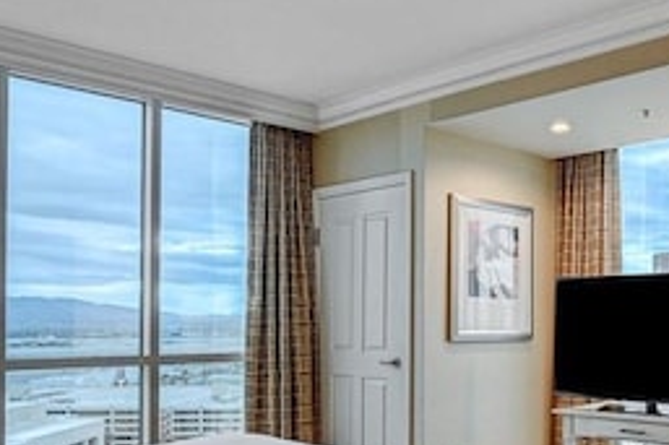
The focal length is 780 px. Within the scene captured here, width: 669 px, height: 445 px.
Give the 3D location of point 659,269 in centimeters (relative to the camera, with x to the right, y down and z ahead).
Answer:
(219, 30, 494)

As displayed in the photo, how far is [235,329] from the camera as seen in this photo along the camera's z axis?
5276 mm

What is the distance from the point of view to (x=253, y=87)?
532 cm

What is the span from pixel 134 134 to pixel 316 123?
1229 mm

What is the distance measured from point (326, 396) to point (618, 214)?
239 centimetres

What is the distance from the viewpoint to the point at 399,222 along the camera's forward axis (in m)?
4.98

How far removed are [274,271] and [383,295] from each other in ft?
2.57

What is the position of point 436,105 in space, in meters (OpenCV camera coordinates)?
(0.64, -0.70, 4.82)

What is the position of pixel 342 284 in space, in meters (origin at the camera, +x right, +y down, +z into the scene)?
(0.08, 0.44, 5.40)

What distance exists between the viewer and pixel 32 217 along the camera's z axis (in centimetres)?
467

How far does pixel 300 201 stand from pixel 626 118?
2.30 metres

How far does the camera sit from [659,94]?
154 inches

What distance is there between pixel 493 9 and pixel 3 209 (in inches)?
108

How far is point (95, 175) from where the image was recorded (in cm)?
492

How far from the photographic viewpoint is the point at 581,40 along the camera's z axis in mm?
3860

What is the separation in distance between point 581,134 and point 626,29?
1249 mm

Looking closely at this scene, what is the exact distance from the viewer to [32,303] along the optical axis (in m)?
4.60

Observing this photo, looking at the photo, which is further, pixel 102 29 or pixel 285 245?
pixel 285 245

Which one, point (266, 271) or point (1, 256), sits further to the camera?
point (266, 271)

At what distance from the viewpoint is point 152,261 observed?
5.01m

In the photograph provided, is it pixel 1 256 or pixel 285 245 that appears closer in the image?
pixel 1 256
